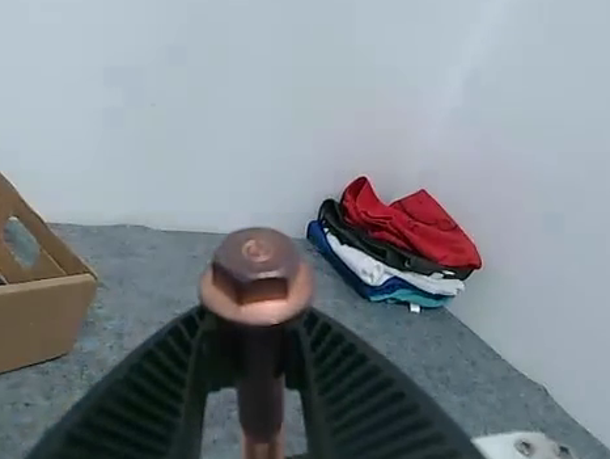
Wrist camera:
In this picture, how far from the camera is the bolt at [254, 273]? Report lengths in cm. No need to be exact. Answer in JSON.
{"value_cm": 11}

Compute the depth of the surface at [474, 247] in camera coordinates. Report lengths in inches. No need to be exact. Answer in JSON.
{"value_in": 30}

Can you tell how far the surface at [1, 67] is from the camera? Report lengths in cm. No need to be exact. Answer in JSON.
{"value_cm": 45}

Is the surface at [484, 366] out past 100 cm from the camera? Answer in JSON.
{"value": false}

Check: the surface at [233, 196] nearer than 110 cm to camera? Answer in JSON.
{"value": true}

